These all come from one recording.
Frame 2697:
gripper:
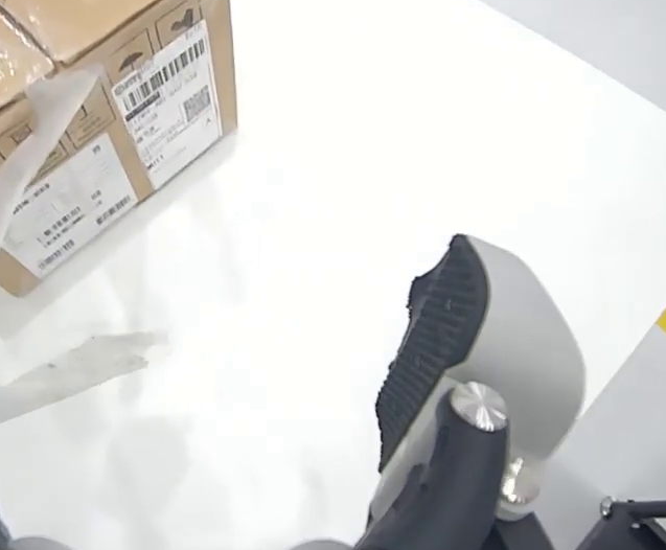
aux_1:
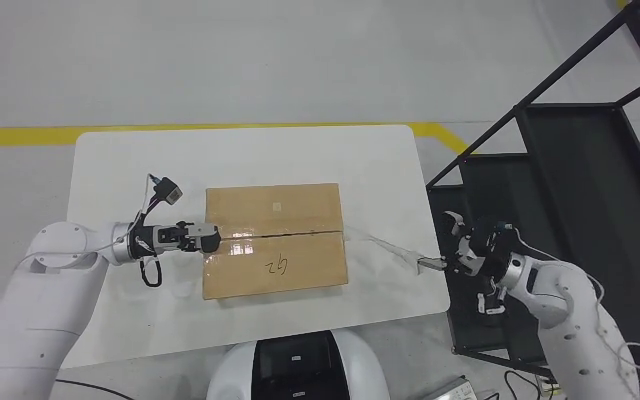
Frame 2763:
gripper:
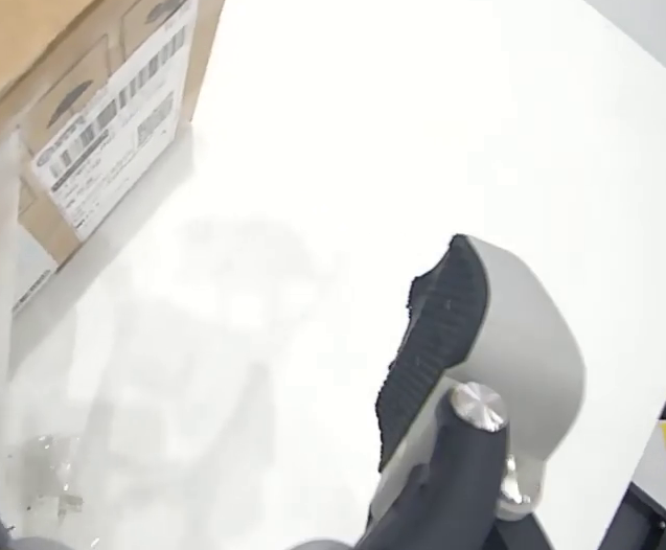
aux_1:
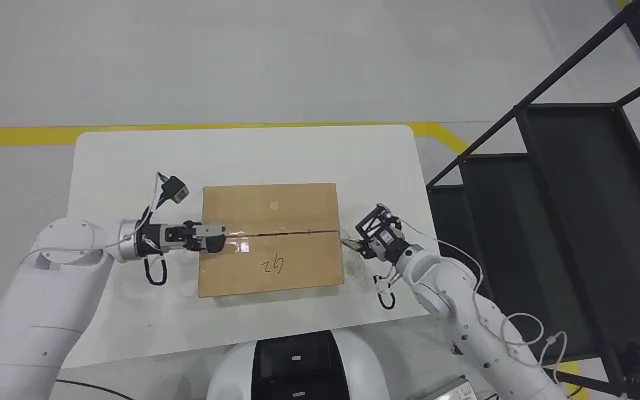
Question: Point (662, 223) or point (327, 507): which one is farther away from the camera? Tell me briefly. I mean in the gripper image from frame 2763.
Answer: Given point (662, 223) and point (327, 507), the farther one from the lens is point (662, 223).

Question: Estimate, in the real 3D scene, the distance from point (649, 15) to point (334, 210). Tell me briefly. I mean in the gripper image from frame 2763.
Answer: The Euclidean distance from point (649, 15) to point (334, 210) measures 59.3 inches.

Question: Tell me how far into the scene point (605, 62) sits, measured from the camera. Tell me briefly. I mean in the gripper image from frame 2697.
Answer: The distance from the camera to point (605, 62) is 54.1 inches.

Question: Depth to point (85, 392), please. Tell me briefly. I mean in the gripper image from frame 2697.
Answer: The z-distance from the camera to point (85, 392) is 13.1 inches.

